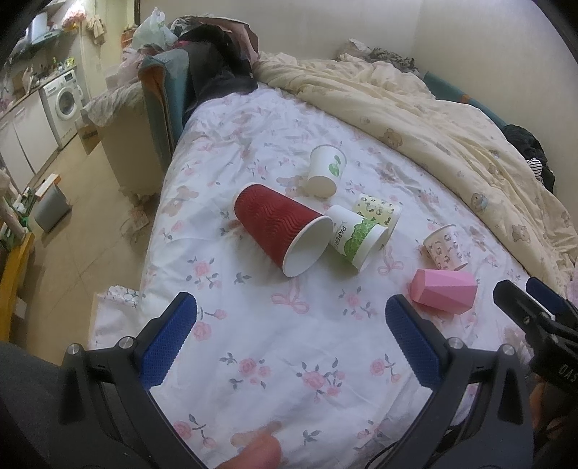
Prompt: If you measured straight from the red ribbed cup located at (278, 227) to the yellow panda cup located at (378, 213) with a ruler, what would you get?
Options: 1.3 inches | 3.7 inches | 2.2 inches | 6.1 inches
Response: 6.1 inches

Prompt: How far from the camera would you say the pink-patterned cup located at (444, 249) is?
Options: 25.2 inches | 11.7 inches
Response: 11.7 inches

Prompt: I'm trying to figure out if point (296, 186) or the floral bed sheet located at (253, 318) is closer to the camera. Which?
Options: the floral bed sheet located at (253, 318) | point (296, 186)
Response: the floral bed sheet located at (253, 318)

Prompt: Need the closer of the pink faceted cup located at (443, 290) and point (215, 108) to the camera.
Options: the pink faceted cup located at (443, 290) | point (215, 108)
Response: the pink faceted cup located at (443, 290)

